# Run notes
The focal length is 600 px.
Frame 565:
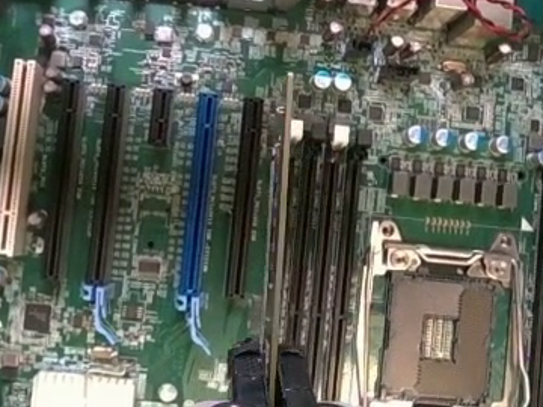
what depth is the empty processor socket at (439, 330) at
27.9 cm

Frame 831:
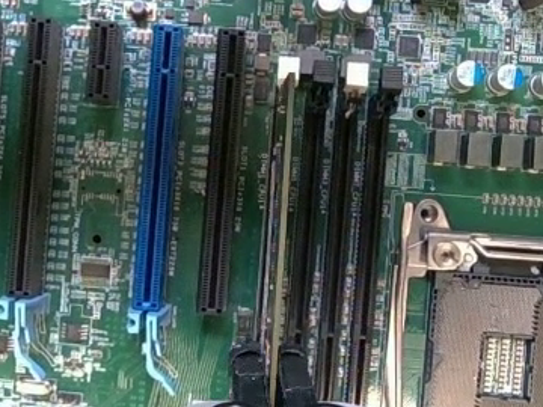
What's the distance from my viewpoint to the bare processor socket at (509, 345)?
19.7 cm

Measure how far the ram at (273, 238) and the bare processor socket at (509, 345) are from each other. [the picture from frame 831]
8.3 cm

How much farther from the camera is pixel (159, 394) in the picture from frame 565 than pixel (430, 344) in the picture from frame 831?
6.8 cm

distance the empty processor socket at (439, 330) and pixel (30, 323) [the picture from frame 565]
18.5 cm

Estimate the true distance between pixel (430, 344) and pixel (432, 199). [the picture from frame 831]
4.6 cm

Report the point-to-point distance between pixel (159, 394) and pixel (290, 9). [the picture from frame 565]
18.7 cm

